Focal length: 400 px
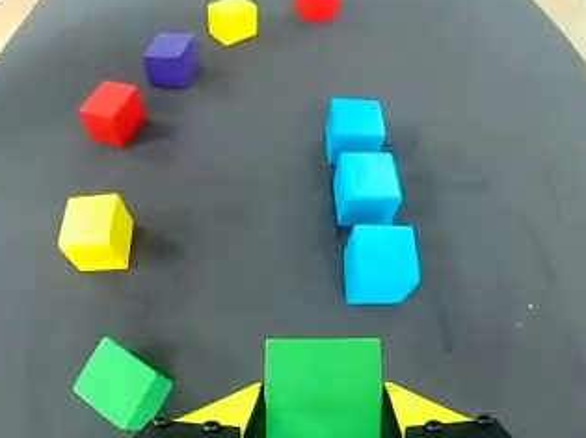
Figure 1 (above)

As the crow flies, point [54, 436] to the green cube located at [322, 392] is 15.8 centimeters.
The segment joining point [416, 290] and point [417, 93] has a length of 16.2 centimeters.
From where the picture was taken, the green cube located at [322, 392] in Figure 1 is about 9.1 centimeters away.
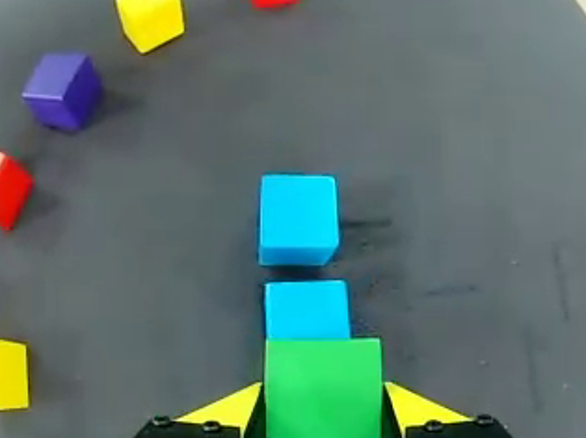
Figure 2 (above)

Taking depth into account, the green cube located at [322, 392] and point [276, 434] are 1.6 centimeters apart.
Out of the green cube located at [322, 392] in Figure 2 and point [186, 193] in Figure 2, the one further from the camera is point [186, 193] in Figure 2.
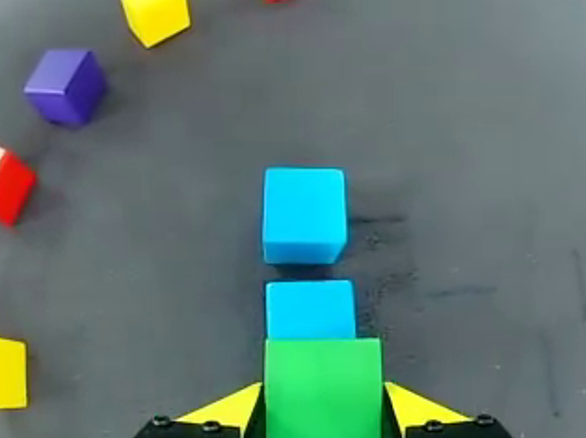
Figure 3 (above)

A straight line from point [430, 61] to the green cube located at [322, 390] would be 20.1 centimeters long.
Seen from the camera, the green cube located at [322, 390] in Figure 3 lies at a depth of 8.8 centimeters.
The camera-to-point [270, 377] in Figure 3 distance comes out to 8.9 centimeters.
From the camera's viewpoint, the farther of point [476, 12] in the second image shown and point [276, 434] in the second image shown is point [476, 12] in the second image shown.
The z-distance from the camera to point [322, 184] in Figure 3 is 14.7 centimeters.
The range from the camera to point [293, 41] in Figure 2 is 22.4 centimeters.
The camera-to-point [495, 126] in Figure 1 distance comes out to 27.2 centimeters.
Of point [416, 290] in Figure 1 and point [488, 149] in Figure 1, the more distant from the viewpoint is point [488, 149] in Figure 1.
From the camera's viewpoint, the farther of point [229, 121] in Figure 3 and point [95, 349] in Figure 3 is point [229, 121] in Figure 3.
